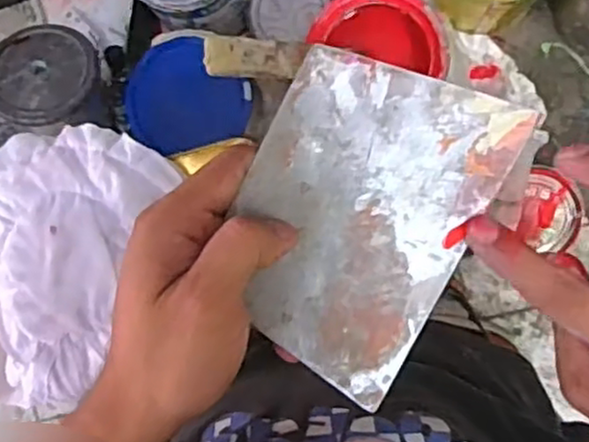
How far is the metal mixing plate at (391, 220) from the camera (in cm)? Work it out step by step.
Edges: (447, 81), (292, 356)
Physical size ≈ 13.6 cm
Size in the image = √((447 - 292)² + (356 - 81)²) = 316 px
Focal length ≈ 710 px
Depth = focal length × physical size / size in the image = 710 × 13.6 / 316 = 30.6 cm
